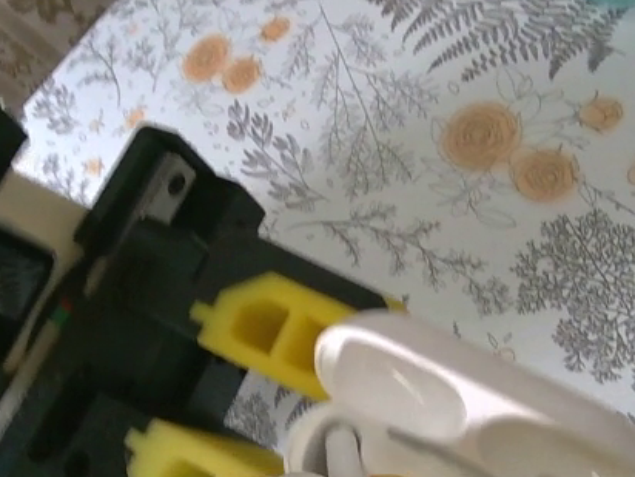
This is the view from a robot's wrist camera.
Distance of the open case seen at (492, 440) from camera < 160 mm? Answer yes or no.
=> Yes
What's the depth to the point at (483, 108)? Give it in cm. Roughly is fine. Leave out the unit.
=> 32
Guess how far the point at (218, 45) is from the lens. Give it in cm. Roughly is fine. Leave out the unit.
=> 44
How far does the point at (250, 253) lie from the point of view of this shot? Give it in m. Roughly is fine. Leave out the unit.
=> 0.13
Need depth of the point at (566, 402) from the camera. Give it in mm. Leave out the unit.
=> 89
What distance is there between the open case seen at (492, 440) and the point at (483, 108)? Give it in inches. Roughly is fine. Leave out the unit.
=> 10
